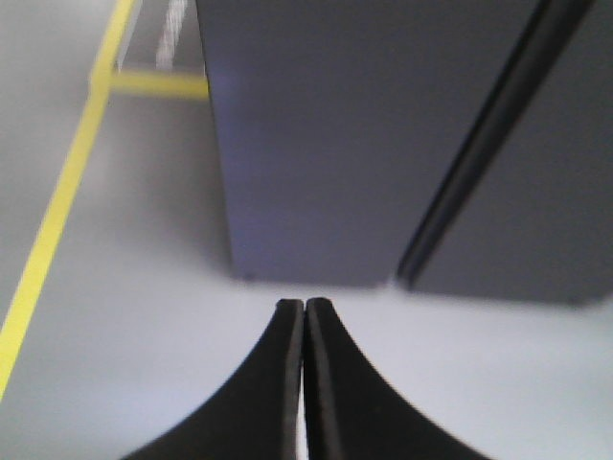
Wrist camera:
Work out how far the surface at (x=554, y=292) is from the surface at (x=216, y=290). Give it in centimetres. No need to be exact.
82 cm
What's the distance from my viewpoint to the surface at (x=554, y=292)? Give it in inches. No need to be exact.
46 in
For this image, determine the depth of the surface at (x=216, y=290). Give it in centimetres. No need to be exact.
105 cm
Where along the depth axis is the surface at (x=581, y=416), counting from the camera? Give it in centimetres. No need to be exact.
113 cm
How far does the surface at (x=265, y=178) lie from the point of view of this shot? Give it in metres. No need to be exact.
0.84 m
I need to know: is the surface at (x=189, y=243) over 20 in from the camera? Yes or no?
yes
